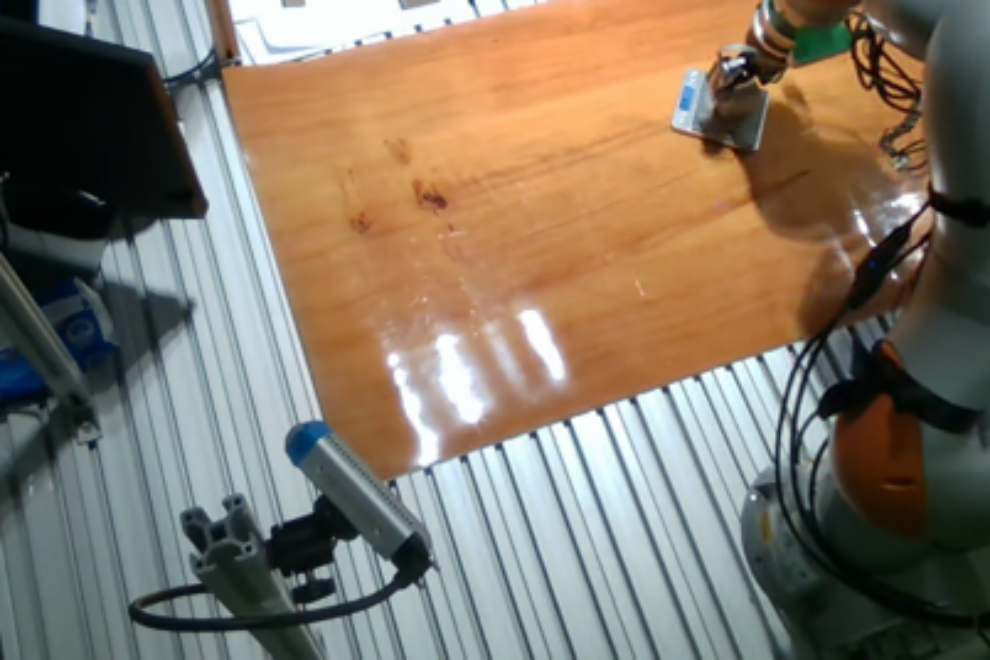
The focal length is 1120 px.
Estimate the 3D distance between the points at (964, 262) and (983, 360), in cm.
8.3
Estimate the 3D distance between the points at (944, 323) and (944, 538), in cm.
19.5
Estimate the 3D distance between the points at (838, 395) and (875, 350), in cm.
5.6
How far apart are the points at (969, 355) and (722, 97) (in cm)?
67.8
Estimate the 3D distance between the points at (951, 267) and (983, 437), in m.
0.162
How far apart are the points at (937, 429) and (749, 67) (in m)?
0.633
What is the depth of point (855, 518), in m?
0.991
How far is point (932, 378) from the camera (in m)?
0.935
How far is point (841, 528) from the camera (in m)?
1.010
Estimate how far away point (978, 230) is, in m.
0.884
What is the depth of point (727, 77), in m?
1.446
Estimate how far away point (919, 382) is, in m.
0.941
